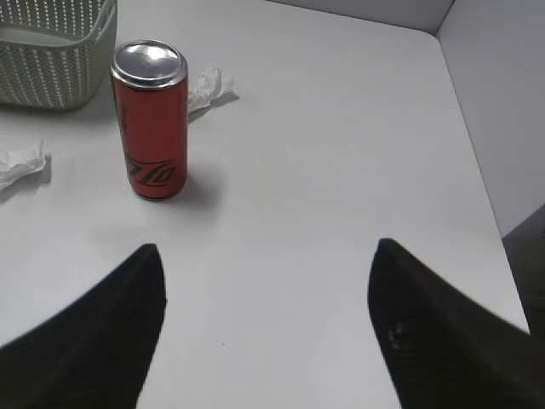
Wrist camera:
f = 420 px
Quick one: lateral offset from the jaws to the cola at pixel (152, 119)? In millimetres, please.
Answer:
84 millimetres left
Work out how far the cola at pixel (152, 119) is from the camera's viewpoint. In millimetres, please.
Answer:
313 millimetres
